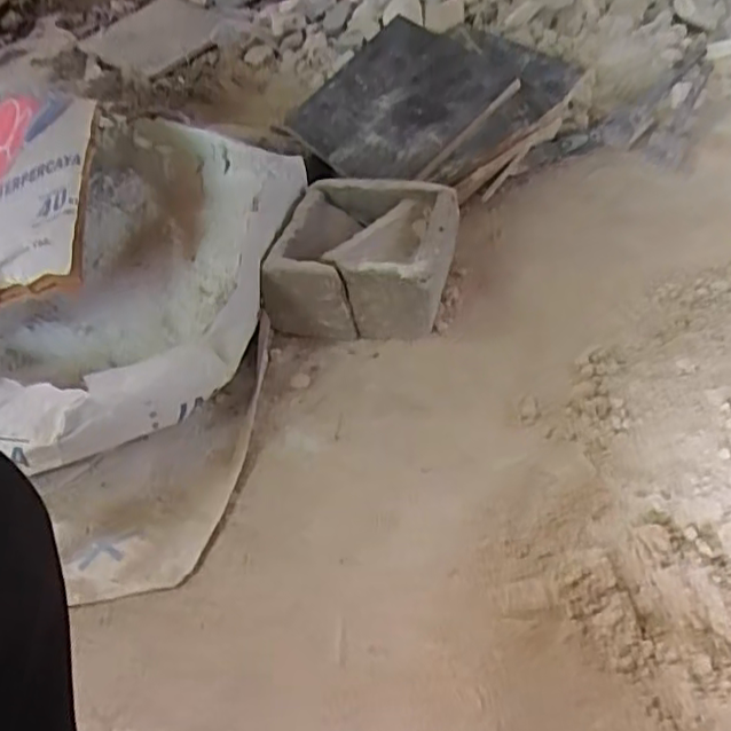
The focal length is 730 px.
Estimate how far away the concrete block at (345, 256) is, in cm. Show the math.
Opposite edges: (265, 258), (453, 258)
Real span ~ 23.2 cm
Span in pixels = 453 - 265 = 188 px
Distance = focal length * real span / span in pixels = 730 * 23.2 / 188 = 90.1 cm
